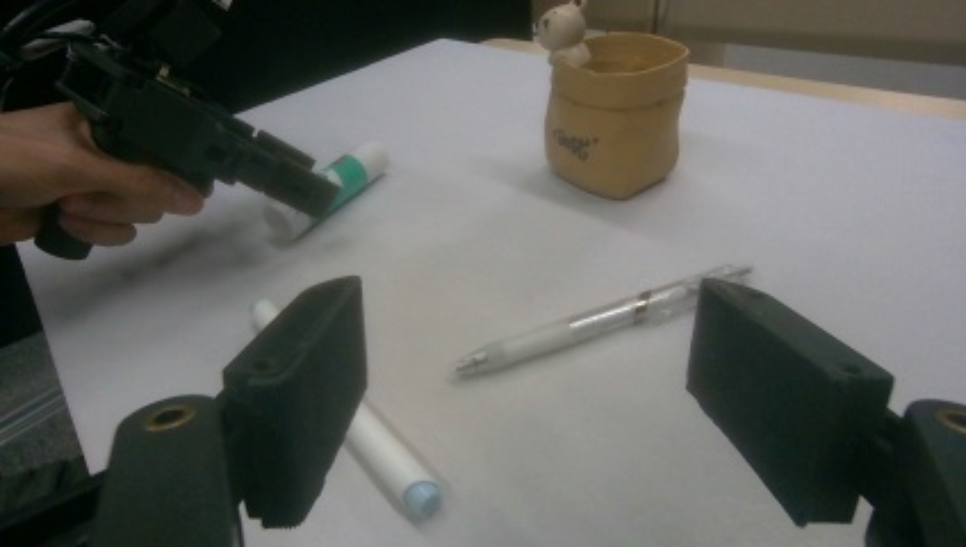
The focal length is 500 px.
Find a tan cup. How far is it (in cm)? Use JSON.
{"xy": [616, 96], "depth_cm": 26.3}
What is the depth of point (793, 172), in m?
0.309
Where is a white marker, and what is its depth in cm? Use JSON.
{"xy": [393, 468], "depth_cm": 17.5}
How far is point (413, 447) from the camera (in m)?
0.189
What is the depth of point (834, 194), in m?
0.285
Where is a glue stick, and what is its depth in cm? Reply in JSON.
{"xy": [356, 167], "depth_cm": 34.0}
